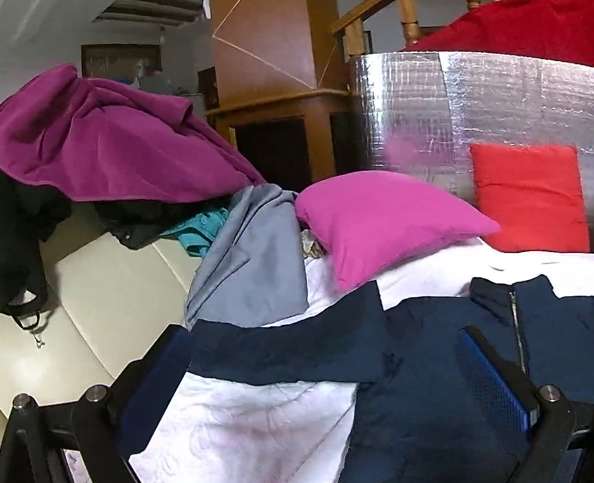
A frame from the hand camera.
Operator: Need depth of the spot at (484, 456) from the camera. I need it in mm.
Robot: 240
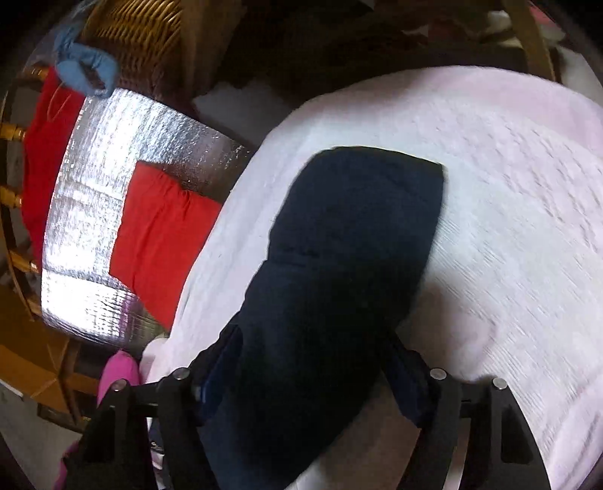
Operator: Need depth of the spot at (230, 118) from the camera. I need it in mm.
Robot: 631
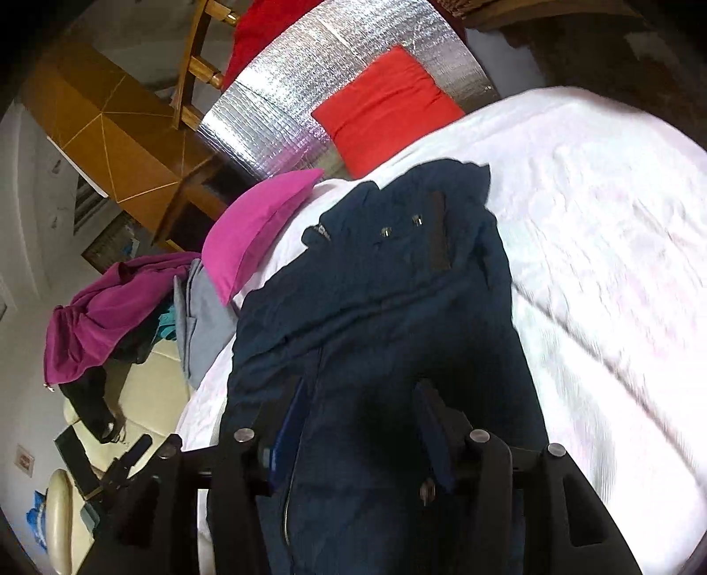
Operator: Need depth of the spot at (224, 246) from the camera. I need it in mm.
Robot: 592
